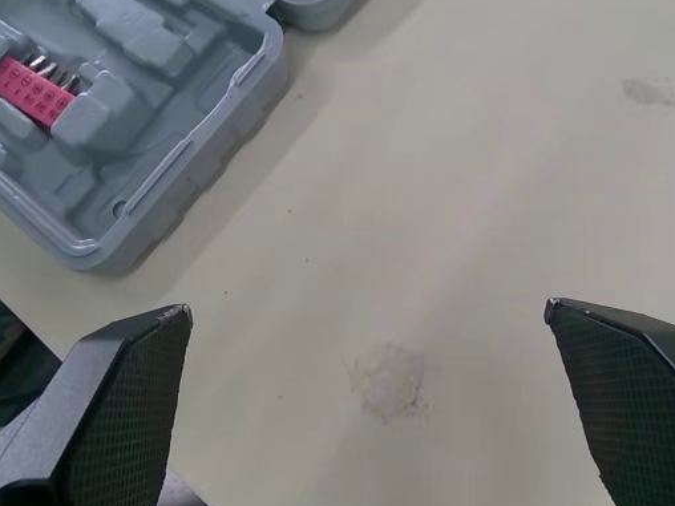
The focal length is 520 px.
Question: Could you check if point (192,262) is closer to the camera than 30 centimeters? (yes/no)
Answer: Yes

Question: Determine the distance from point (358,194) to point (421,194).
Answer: 2.3 centimeters

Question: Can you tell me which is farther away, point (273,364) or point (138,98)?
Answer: Point (138,98)

